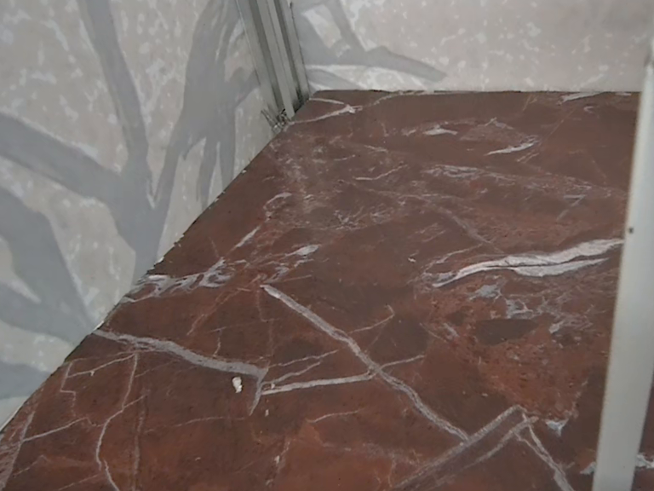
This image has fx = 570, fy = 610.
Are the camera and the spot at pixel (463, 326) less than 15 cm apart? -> No.
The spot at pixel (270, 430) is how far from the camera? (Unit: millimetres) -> 241 mm.
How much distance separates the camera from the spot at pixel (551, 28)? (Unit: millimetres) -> 429 mm.
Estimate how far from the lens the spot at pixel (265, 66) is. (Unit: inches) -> 20.5 in.
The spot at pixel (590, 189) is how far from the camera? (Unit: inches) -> 12.4 in.
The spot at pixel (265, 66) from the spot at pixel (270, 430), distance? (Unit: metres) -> 0.356 m.
